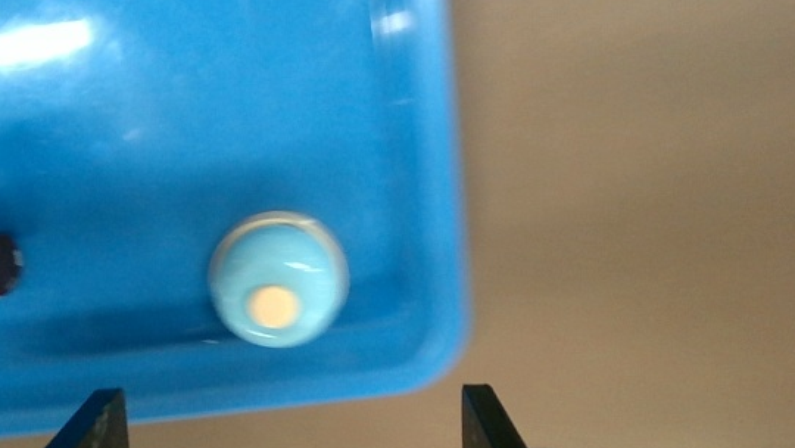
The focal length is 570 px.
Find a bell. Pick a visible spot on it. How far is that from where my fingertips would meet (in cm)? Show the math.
Where the fingertips would meet: at (294, 397), depth ≈ 16.4 cm
Bell: at (277, 277), depth ≈ 25.0 cm
Ahead = object depth - fingertip depth = 25.0 - 16.4 = 8.6 cm
Right of the fingertips ≈ -1.3 cm
Down from the fingertips ≈ -2.1 cm
Distance = √(ahead² + right² + down²) = √(8.6² + (-1.3)² + (-2.1)²) = 8.9 cm
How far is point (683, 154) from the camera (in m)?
0.280
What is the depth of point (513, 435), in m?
0.121
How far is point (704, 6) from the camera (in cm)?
26.5
